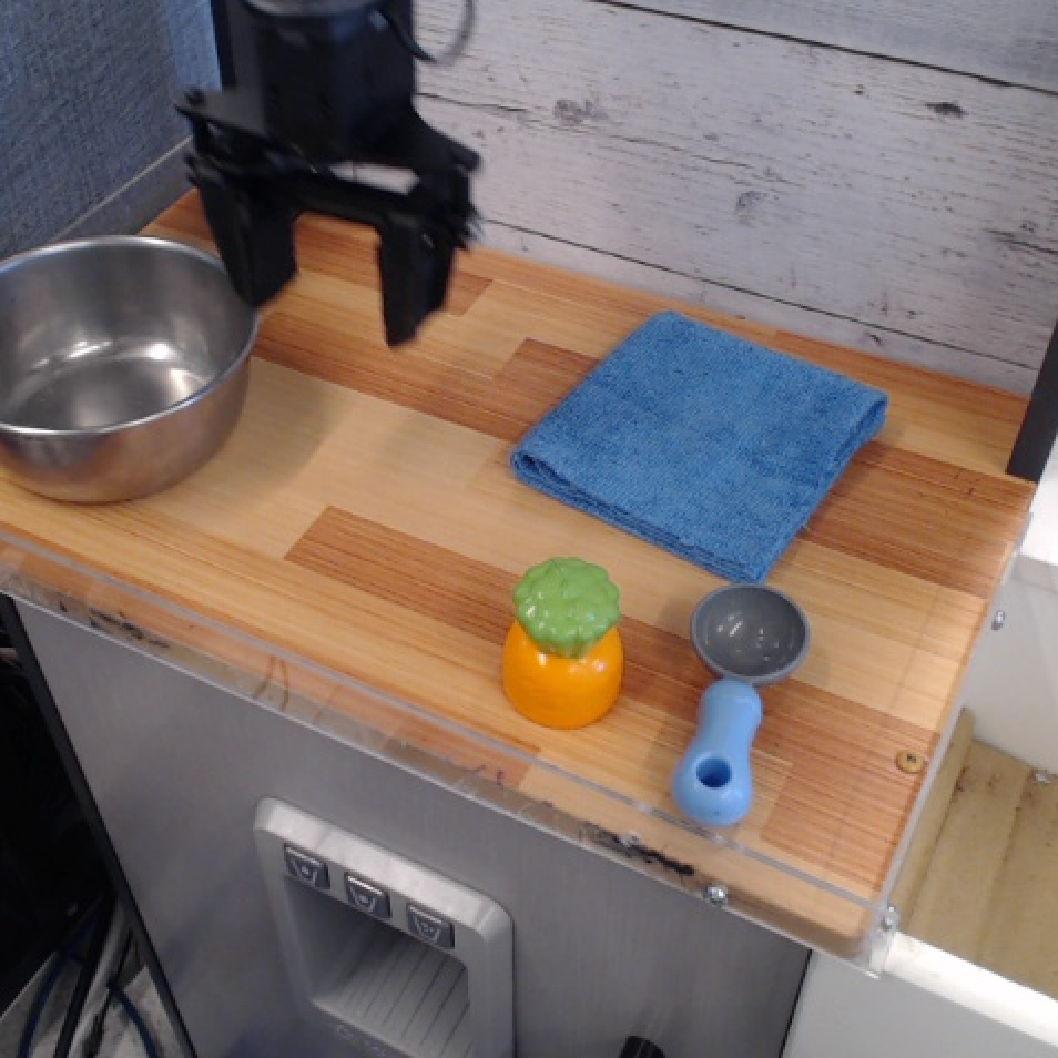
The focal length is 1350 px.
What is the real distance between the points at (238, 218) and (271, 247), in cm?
2.5
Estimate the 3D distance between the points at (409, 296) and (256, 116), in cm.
7.3
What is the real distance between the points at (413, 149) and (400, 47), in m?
0.036
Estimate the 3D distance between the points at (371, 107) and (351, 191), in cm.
2.7
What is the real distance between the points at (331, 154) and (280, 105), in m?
0.020
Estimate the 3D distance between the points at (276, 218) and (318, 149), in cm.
5.5
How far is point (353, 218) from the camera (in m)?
0.421
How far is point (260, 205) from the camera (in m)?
0.441
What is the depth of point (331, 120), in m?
0.394
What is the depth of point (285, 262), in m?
0.465
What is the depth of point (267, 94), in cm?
39.8
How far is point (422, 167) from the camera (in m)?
0.394
